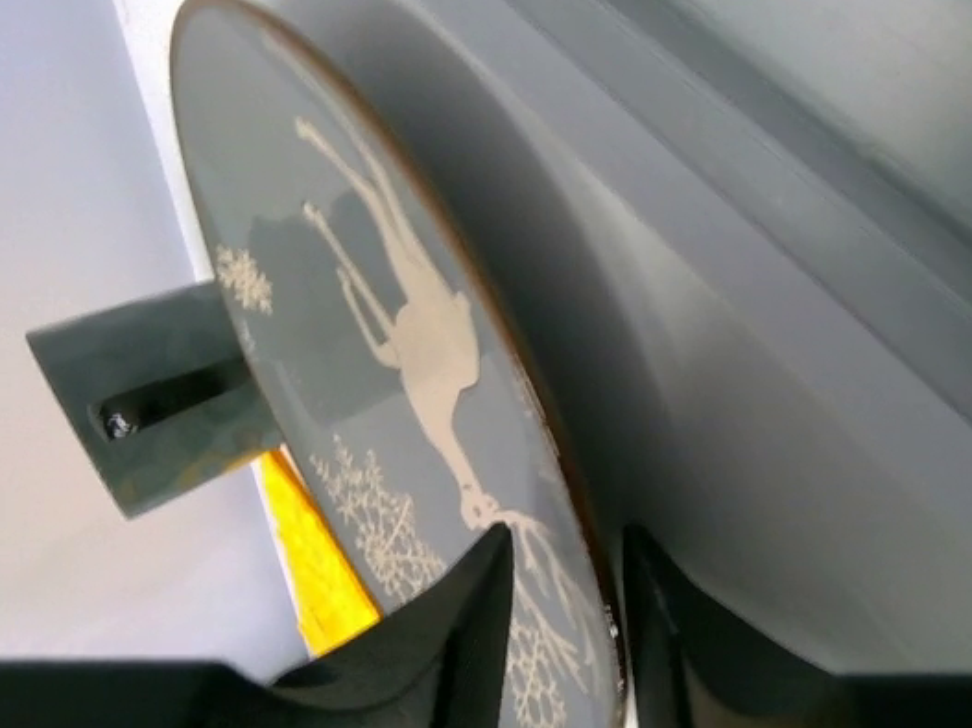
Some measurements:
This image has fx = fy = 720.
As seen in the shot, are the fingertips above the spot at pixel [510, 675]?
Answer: Yes.
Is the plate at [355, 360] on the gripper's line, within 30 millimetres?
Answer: No.
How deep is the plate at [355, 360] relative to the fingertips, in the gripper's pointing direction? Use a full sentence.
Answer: Moving straight along its axis, the tool tip reaches the level of the plate at [355, 360] after 58 millimetres.
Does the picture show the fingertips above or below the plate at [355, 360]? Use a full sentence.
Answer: In the picture, the fingertips are below the plate at [355, 360].
